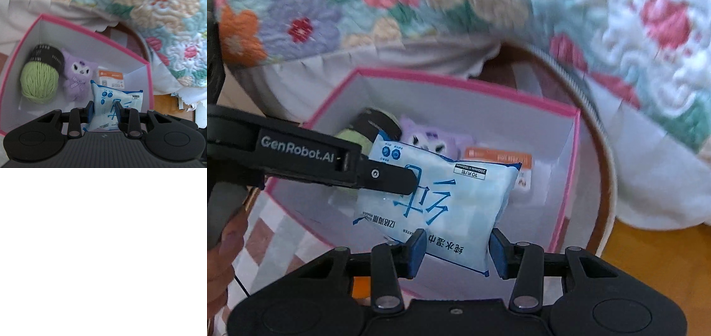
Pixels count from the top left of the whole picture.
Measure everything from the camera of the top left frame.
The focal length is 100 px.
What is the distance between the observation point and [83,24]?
253 millimetres

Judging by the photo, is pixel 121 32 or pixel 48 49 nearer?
pixel 48 49

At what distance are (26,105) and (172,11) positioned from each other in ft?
1.104

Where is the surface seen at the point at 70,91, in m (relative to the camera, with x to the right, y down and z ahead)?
(-0.068, 0.015, 0.210)

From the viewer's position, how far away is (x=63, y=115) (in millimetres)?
89

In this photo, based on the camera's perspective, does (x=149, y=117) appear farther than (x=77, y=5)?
No

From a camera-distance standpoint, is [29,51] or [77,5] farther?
[77,5]

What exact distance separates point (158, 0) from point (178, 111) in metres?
0.800

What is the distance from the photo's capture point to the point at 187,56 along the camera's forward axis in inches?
7.65

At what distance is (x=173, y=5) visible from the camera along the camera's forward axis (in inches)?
4.21

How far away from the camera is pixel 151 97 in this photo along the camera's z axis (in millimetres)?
229

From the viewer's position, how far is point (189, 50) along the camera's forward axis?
0.177 meters

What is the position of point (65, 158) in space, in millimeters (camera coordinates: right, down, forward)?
(-20, 39, 41)

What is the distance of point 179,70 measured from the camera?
24.3 cm

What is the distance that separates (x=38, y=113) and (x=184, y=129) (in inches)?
9.26

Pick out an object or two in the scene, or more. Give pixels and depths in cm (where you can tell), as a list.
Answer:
- green yarn ball (39, 83): 14.2 cm
- checked cloth (0, 63)
- orange-and-white packet (111, 78): 26.8 cm
- pink-rimmed white box (80, 27): 16.8 cm
- floral quilt (172, 36): 16.8 cm
- purple plush toy (78, 80): 21.8 cm

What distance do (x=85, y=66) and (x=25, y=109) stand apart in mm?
170

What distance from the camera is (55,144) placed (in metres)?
0.049
